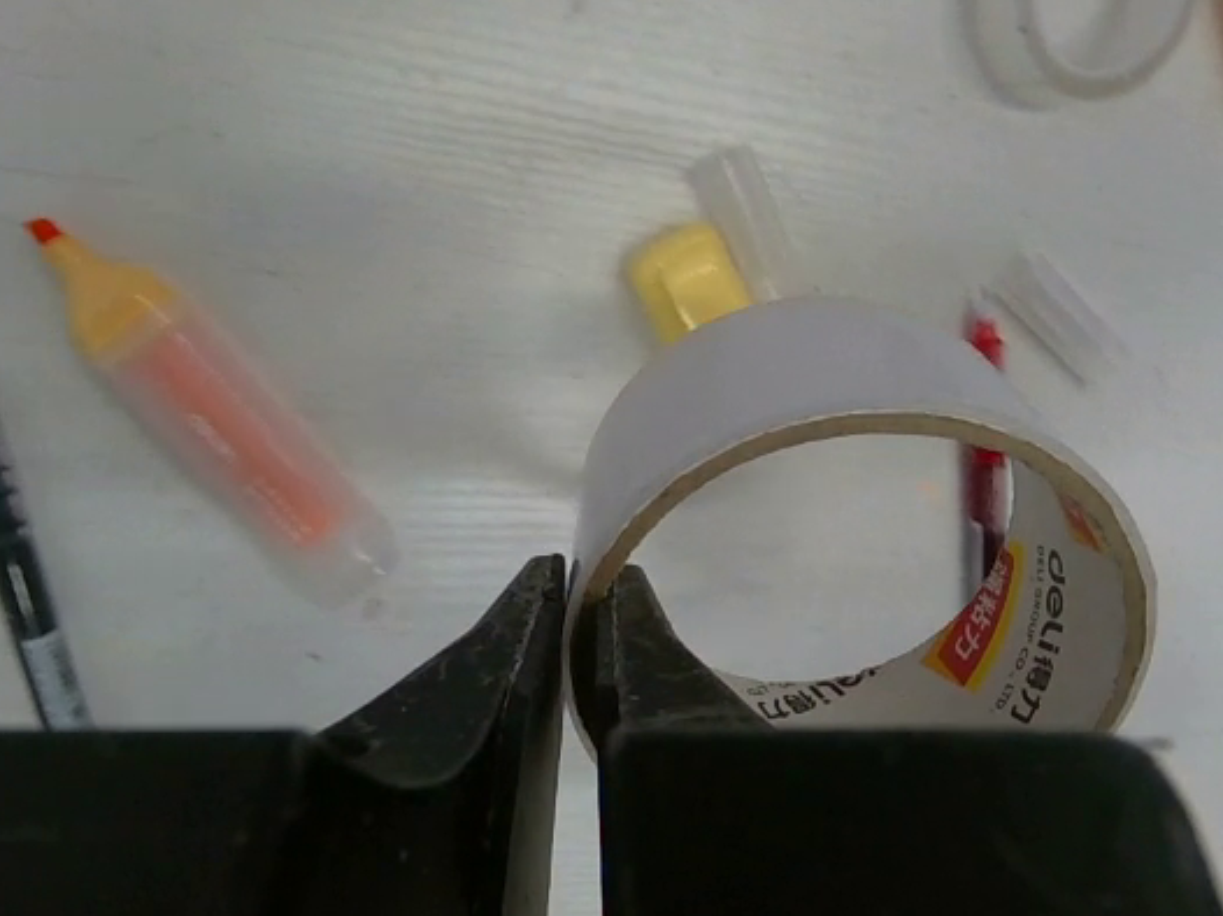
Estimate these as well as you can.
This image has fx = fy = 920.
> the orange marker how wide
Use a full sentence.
Side to side, the width of the orange marker is about 0.026 m.
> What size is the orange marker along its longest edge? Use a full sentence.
The real-world length of the orange marker comes to approximately 0.103 m.
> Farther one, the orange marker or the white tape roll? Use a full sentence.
When the orange marker and the white tape roll are compared by camera distance, the farther is the orange marker.
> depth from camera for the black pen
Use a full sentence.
The black pen lies at roughly 0.200 m from the camera.
